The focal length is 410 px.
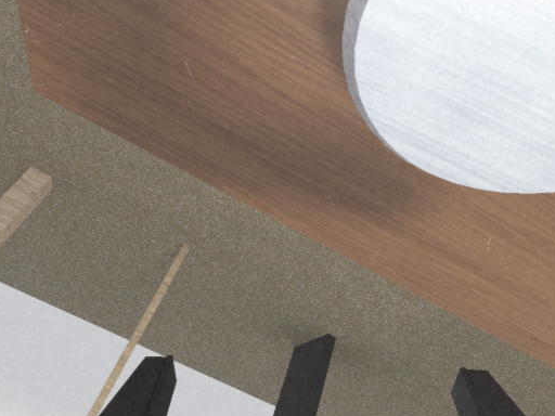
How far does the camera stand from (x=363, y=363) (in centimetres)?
234.9

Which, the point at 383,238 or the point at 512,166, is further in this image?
the point at 383,238

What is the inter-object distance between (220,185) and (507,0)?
0.168 metres

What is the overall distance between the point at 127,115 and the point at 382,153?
125 millimetres

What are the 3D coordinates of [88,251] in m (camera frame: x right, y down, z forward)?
(-1.099, 0.254, 2.409)

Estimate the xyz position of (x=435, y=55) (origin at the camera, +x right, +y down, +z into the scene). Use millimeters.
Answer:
(35, -34, 88)

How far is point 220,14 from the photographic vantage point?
13.8 centimetres

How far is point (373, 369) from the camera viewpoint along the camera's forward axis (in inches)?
93.78

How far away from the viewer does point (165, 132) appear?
202 mm

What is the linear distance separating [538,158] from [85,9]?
165 mm

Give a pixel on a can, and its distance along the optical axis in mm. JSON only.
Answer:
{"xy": [500, 56], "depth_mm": 83}

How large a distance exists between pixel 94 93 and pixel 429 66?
16.4 cm

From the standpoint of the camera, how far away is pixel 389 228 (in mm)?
201

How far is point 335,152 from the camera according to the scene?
0.172m

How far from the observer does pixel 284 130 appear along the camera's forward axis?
0.565 feet

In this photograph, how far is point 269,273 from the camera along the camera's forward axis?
1.816 meters

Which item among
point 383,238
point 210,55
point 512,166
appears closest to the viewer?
point 512,166

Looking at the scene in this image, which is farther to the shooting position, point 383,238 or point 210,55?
point 383,238
